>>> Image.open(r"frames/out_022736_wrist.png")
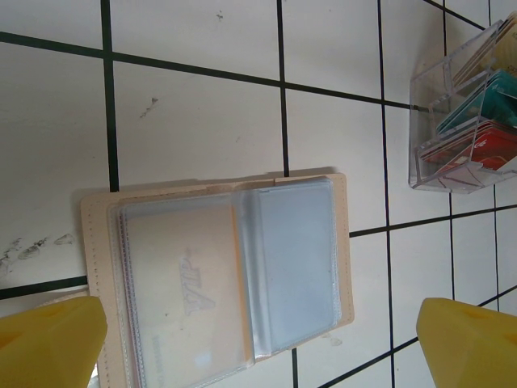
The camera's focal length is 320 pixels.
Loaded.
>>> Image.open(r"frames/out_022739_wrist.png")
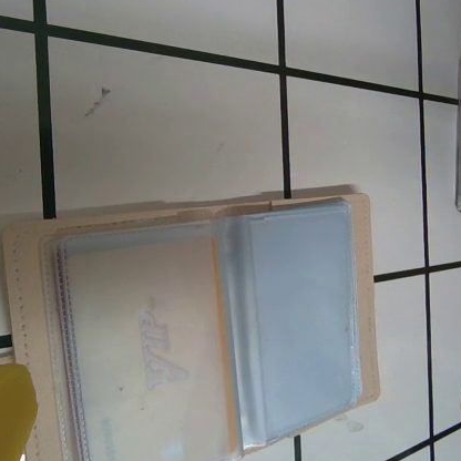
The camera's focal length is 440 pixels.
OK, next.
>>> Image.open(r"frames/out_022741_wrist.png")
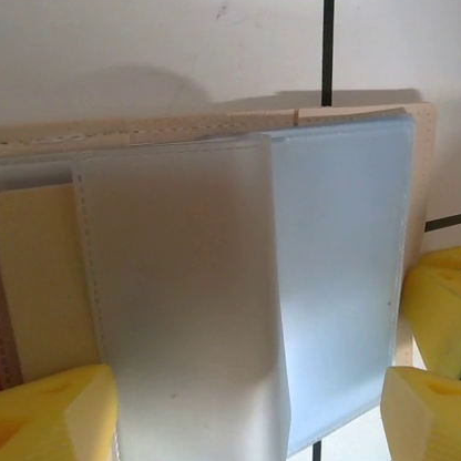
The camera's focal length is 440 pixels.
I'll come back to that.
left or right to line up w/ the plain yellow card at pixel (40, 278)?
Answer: Left, judging by the image.
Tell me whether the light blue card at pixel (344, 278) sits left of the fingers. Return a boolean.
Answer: false
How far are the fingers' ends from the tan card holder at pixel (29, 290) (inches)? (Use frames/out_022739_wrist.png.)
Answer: 3.3in away.
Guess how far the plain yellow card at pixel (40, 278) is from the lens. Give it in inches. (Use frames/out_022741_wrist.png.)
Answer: Maybe 3.3in.
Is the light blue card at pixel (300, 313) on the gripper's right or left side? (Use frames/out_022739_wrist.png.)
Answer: From what I can see, right.
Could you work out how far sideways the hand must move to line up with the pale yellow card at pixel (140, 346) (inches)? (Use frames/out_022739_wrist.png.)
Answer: Roughly 1.5in to the left for the pale yellow card at pixel (140, 346).
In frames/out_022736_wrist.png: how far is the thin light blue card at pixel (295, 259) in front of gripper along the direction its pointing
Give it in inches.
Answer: Around 3.4in forward.
